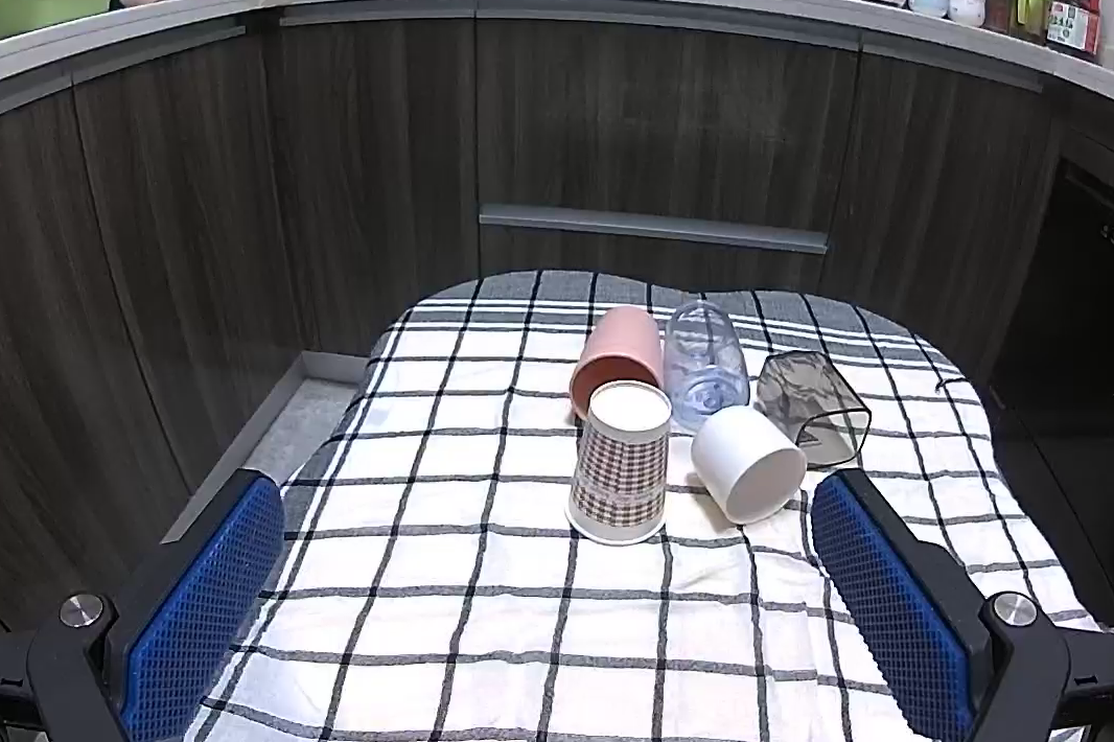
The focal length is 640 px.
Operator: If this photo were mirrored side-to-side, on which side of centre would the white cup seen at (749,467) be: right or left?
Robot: Left
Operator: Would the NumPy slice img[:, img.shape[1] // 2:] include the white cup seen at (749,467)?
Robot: Yes
